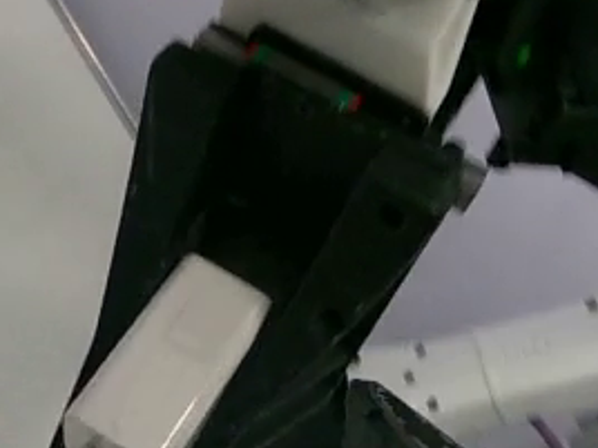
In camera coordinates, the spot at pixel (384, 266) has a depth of 21.2 centimetres.
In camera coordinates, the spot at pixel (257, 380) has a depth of 22.0 centimetres.
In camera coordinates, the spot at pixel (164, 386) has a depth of 20.9 centimetres.
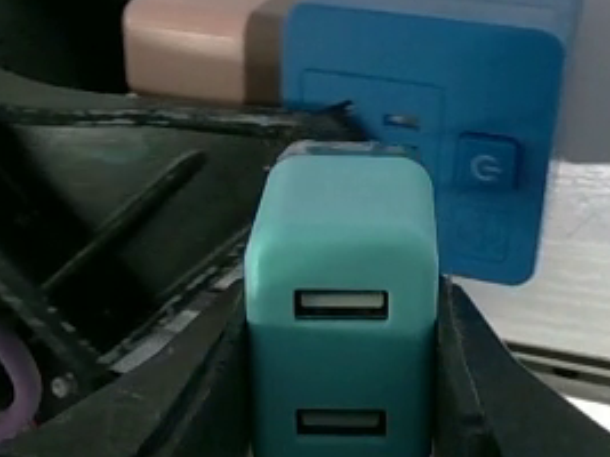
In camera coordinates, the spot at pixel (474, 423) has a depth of 9.3 centimetres.
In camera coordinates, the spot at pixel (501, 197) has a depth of 18.6 centimetres.
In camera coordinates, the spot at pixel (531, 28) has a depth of 17.1 centimetres.
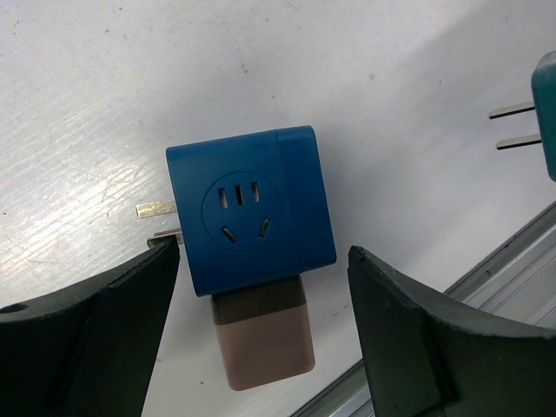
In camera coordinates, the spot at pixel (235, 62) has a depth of 18.5 centimetres.
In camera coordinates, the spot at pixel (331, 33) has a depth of 19.4 centimetres.
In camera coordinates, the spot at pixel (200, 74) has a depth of 18.2 centimetres.
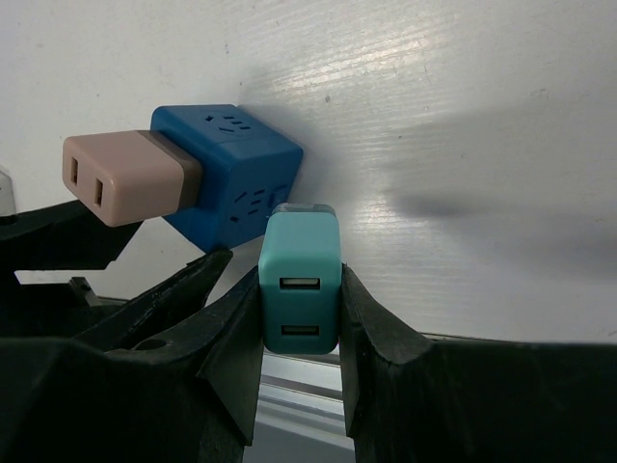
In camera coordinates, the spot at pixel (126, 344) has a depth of 17.0 centimetres.
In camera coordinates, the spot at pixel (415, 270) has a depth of 20.8 centimetres.
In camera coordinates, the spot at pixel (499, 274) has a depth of 18.5 centimetres.
